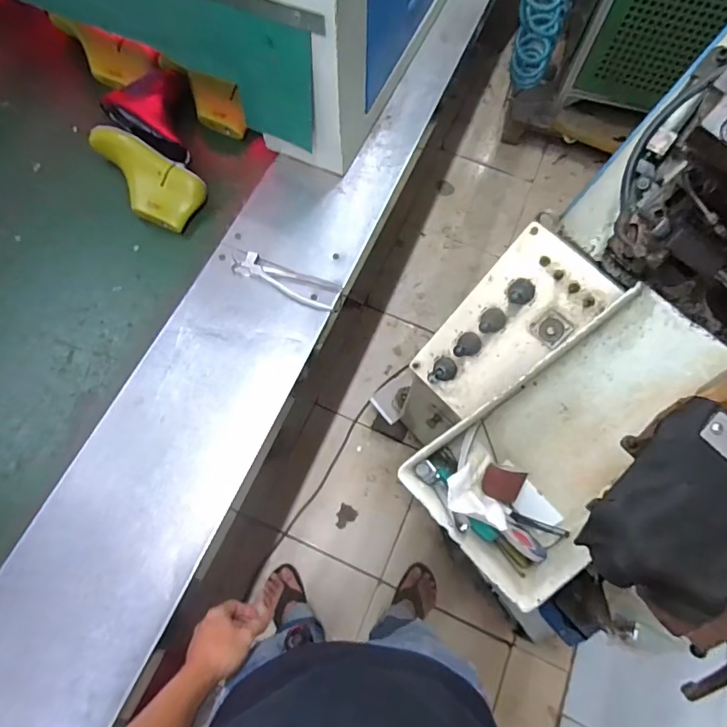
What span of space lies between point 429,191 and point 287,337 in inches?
56.77

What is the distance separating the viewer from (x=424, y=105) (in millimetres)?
990

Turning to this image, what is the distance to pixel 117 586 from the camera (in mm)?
633

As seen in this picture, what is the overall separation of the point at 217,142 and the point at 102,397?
528 millimetres

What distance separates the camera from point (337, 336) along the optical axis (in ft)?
5.232

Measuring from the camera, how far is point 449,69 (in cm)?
104.5

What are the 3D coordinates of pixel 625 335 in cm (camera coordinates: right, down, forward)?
(36.0, -3.8, 63.4)

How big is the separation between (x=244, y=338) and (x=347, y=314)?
93.5 cm

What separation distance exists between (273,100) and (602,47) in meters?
1.624

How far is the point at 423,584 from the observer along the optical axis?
1.319 m

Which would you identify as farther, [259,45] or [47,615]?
[259,45]

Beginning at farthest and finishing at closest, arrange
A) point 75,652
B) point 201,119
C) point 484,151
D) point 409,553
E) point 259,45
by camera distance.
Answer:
point 484,151 → point 409,553 → point 201,119 → point 259,45 → point 75,652

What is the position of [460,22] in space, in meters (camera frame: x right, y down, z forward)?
(0.253, -0.892, 1.206)

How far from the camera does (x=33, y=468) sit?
0.723 m

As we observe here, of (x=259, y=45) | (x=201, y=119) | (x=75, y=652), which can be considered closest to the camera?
(x=75, y=652)

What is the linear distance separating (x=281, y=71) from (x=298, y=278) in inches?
12.92

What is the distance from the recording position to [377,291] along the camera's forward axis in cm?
169.1

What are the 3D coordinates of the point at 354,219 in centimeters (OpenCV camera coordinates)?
(-1.8, -26.7, 85.5)

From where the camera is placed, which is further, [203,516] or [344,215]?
[344,215]

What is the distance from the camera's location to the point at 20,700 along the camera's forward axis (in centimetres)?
59.3

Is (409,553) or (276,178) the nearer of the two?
(276,178)

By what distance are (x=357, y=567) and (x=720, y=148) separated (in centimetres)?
128.0

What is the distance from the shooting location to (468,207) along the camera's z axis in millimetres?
1909
